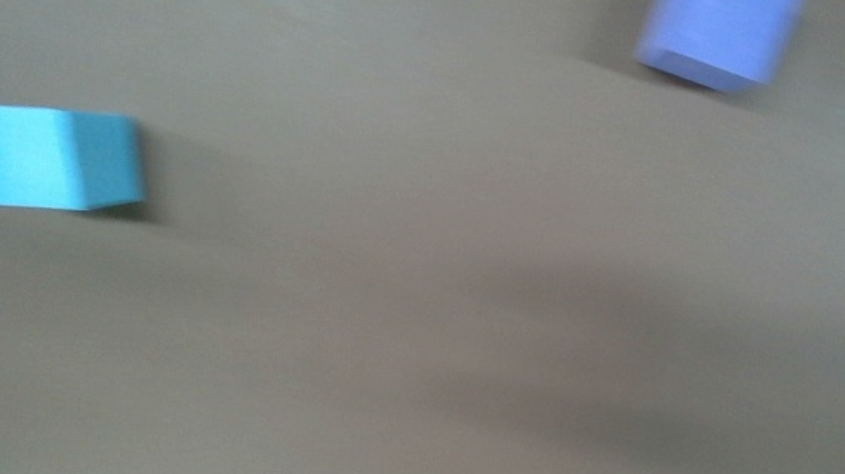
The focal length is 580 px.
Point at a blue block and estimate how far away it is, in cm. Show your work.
Pixel: (64, 159)
Endpoints: (71, 111), (71, 209)
Size in the image = 209 - 111 = 98 px
True size ≈ 5.9 cm
Distance = focal length * true size / size in the image = 580 * 5.9 / 98 = 34.9 cm
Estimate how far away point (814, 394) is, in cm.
43.5
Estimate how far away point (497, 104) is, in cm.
38.3
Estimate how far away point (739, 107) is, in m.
0.377
